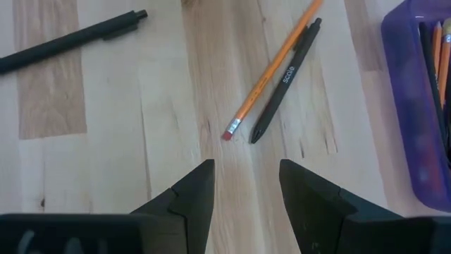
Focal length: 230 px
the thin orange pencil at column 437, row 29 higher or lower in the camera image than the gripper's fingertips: higher
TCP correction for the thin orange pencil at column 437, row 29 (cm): right 22.7 / up 7.1
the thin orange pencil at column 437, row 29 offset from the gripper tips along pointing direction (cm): 18.5
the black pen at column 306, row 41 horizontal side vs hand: right
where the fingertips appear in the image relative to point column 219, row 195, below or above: above
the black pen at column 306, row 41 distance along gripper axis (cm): 14.3
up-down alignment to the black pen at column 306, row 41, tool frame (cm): up 5.7
